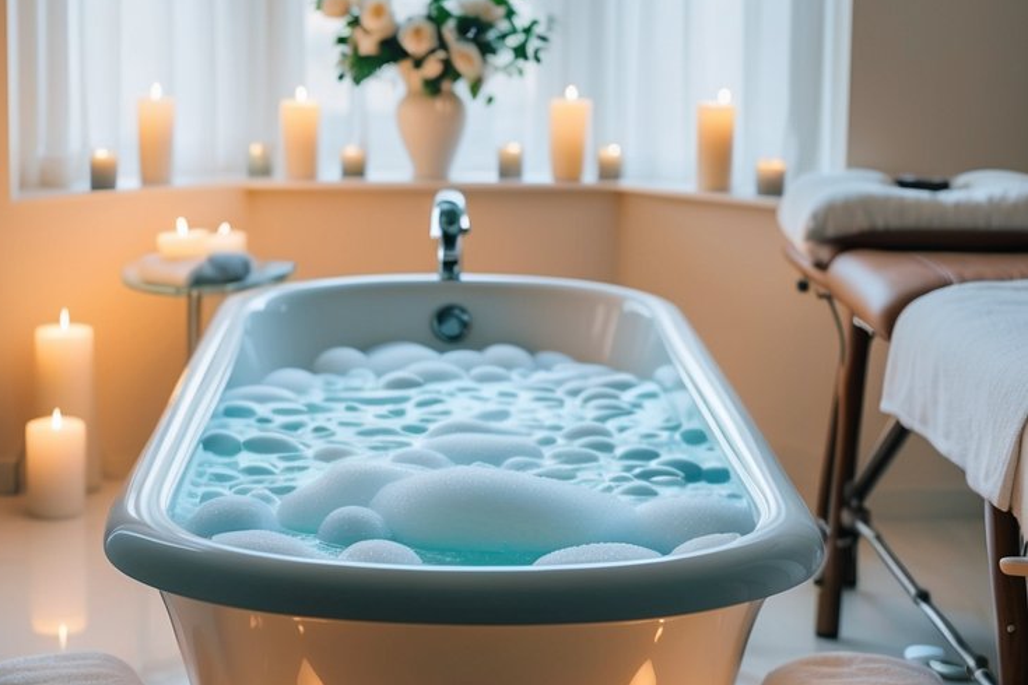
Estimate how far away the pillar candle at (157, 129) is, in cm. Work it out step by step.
Endpoints: (156, 83), (155, 186)
True span ≈ 23.2 cm
Span in pixels = √((156 - 155)² + (186 - 83)²) = 103 px
Focal length ≈ 1880 px
Distance from the camera = focal length × true span / span in pixels = 1880 × 23.2 / 103 = 423.5 cm
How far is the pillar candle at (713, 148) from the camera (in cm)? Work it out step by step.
Endpoints: (720, 91), (719, 193)
True span ≈ 23.0 cm
Span in pixels = √((720 - 719)² + (193 - 91)²) = 102 px
Distance from the camera = focal length × true span / span in pixels = 1880 × 23.0 / 102 = 423.9 cm
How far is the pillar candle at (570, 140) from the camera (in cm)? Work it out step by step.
Endpoints: (570, 85), (570, 183)
True span ≈ 23.2 cm
Span in pixels = 183 - 85 = 98 px
Distance from the camera = focal length × true span / span in pixels = 1880 × 23.2 / 98 = 445.1 cm
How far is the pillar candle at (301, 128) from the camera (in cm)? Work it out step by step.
Endpoints: (298, 86), (298, 182)
True span ≈ 22.3 cm
Span in pixels = 182 - 86 = 96 px
Distance from the camera = focal length × true span / span in pixels = 1880 × 22.3 / 96 = 436.7 cm
